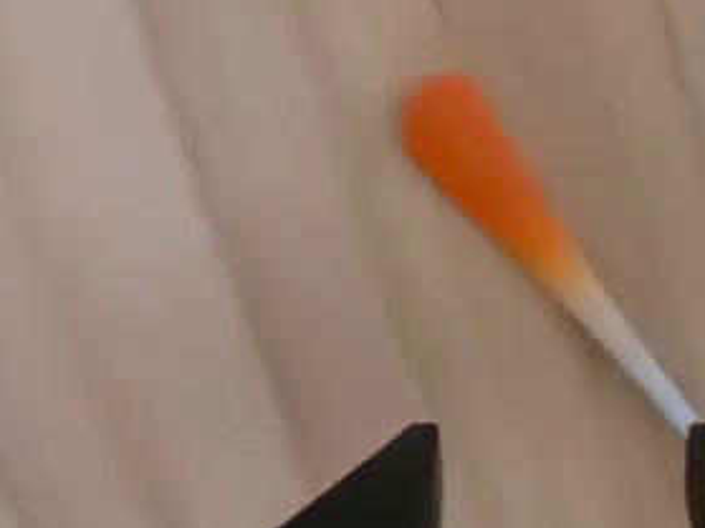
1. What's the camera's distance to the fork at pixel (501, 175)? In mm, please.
About 162 millimetres.
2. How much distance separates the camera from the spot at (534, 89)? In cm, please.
About 16.3 centimetres.
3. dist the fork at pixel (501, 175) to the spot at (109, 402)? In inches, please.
About 3.5 inches.
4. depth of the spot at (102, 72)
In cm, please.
About 16.6 centimetres.
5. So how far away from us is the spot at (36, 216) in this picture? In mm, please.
About 168 millimetres.
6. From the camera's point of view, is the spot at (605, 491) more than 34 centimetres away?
No.
